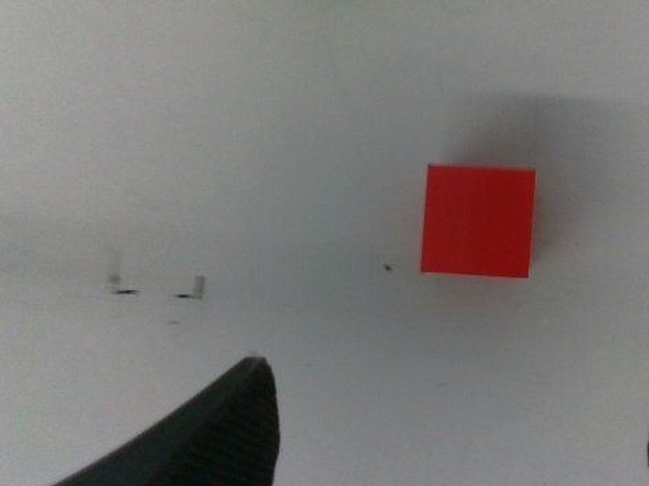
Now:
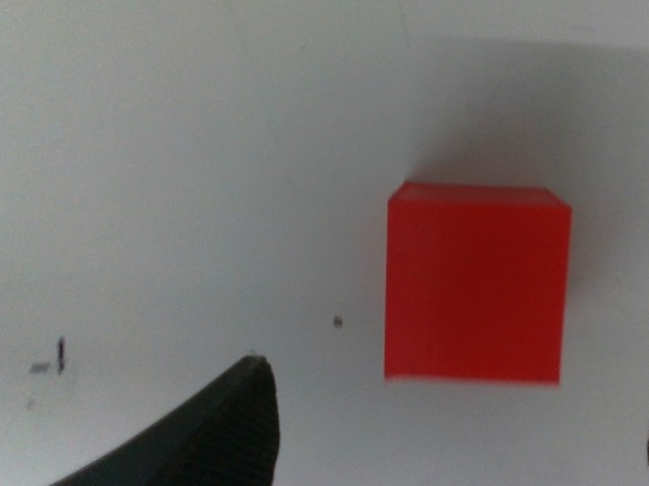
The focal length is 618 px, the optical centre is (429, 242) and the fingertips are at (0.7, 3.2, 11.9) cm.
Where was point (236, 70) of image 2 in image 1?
[334, 100]
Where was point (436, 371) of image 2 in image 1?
[453, 270]
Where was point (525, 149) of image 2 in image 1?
[513, 154]
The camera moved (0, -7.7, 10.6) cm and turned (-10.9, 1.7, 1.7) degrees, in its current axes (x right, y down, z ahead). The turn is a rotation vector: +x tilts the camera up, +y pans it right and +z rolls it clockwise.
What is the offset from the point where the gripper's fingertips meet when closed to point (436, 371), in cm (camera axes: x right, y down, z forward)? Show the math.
In image 1: (453, 270)
Lens distortion: small
Corrected for the turn = (453, 270) rotated by (10.9, -1.7, -1.7) degrees = (434, 151)
Disparity in y = 151 - 371 = -220 px
Pixels from centre = 151 - 242 = -91 px
Depth = (focal length * move down - pixels from centre * move ahead) / disparity = (618 * (-7.7) - (-91) * 10.6) / (-220) = (-4758.6 - (-964.6)) / (-220) = -3794 / (-220) = 17.2 cm
Right of the camera = (x - centre x) * depth / focal length = (436 - 429) * 17.2 / 618 = 0.2 cm
Down from the camera = (y - centre y) * depth / focal length = (371 - 242) * 17.2 / 618 = 3.6 cm
Offset = (right, down, depth) - fingertips = (0.2, 3.6, 17.2) - (0.7, 3.2, 11.9) = (-0.5, 0.4, 5.3) cm
Would closing now pinch that exact spot? no
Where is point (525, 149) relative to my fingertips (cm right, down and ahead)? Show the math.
In image 1: (513, 154)
Lens distortion: small
Corrected for the turn = (513, 154) rotated by (10.9, -1.7, -1.7) degrees = (493, 27)
Disparity in y = 27 - 149 = -122 px
Pixels from centre = 27 - 242 = -215 px
Depth = (focal length * move down - pixels from centre * move ahead) / disparity = (618 * (-7.7) - (-215) * 10.6) / (-122) = (-4758.6 - (-2279)) / (-122) = -2479.6 / (-122) = 20.3 cm
Right of the camera = (x - centre x) * depth / focal length = (525 - 429) * 20.3 / 618 = 3.2 cm
Down from the camera = (y - centre y) * depth / focal length = (149 - 242) * 20.3 / 618 = -3.1 cm
Offset = (right, down, depth) - fingertips = (3.2, -3.1, 20.3) - (0.7, 3.2, 11.9) = (2.5, -6.3, 8.4) cm
Would closing now pinch that exact spot? no
